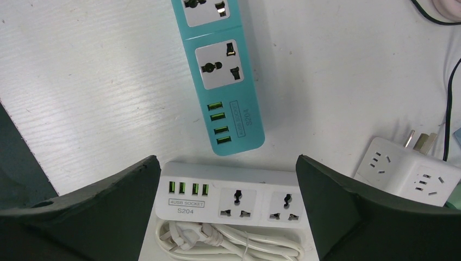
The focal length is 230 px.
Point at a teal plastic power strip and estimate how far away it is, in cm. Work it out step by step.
Pixel: (209, 19)
Opposite edges: (193, 79), (250, 65)
Span in the image = sqrt((250 - 193)^2 + (79 - 65)^2) = 59 px
Real span ≈ 4.8 cm
Depth = focal length * real span / span in the image = 230 * 4.8 / 59 = 18.7 cm
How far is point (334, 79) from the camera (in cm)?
22.5
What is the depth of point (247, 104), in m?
0.198
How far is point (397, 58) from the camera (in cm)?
22.2
